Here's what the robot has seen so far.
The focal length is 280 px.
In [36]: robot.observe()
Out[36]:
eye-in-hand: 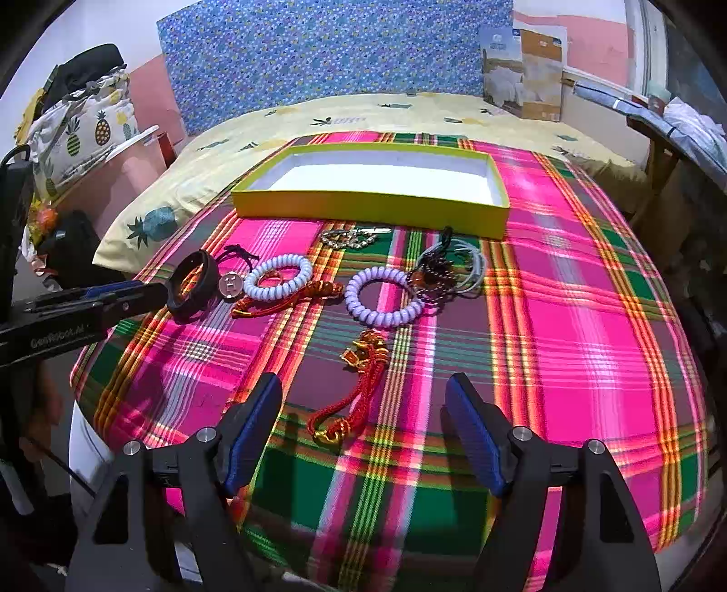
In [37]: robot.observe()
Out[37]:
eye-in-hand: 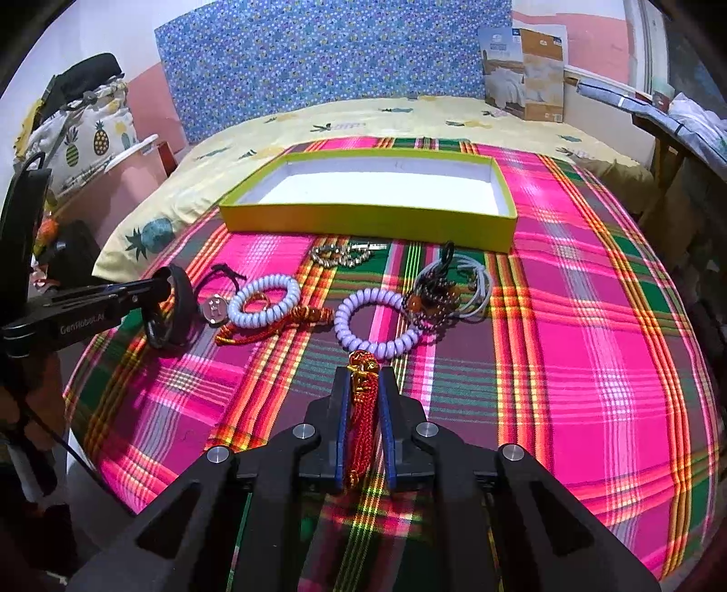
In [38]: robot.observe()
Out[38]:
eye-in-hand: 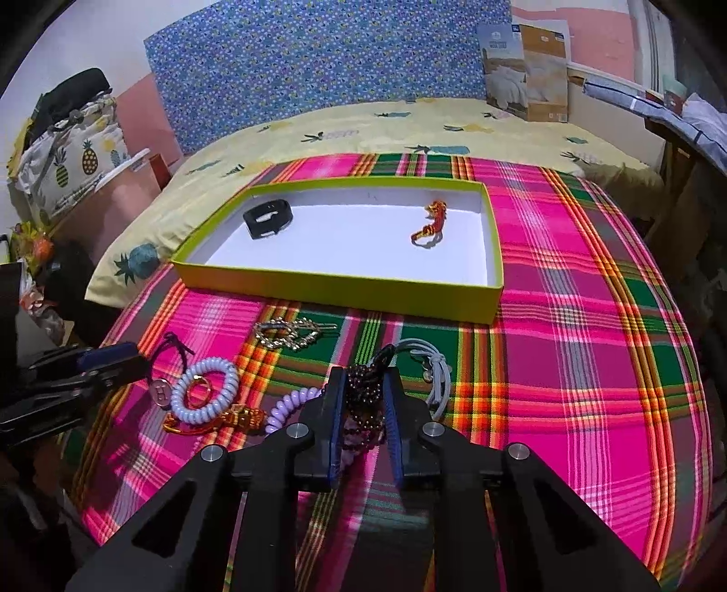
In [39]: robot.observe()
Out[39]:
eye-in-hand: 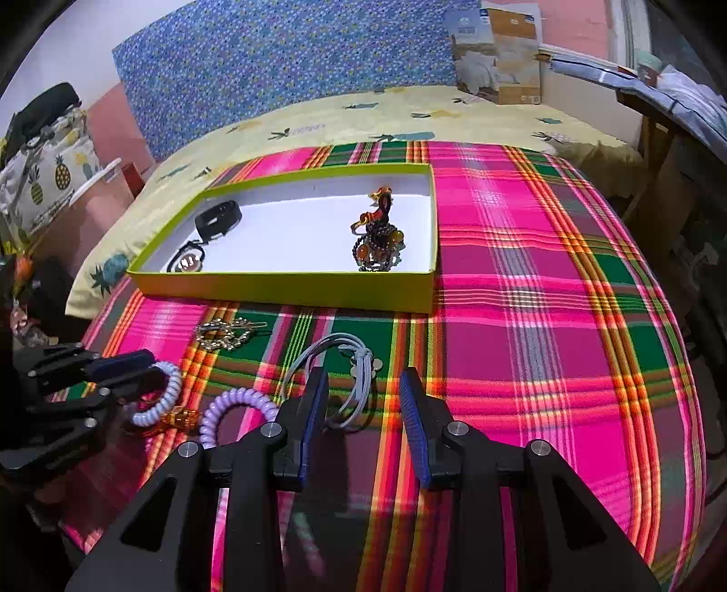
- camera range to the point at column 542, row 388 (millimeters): 124
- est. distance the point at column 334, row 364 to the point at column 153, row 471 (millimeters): 141
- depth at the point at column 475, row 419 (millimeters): 121
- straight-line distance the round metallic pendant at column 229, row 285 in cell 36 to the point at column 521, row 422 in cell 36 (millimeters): 216
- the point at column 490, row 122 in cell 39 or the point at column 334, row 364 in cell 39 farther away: point at column 490, row 122 in cell 39
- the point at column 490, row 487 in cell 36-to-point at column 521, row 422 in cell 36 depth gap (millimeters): 59
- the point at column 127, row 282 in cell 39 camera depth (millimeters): 249
